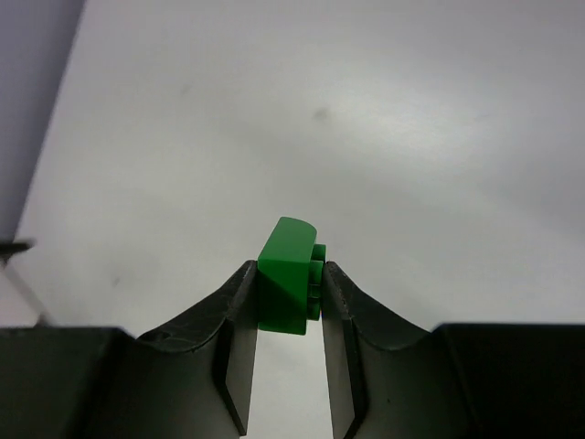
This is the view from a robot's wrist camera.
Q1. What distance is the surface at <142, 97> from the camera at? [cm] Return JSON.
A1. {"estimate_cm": 48.9}

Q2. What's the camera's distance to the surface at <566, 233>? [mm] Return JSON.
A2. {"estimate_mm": 251}

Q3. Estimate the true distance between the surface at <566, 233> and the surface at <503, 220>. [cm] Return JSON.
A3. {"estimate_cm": 4.0}

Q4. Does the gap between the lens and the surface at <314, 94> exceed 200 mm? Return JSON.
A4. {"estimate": true}

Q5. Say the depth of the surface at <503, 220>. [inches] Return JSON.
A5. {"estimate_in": 10.7}

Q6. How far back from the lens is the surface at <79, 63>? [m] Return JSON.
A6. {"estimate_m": 0.577}

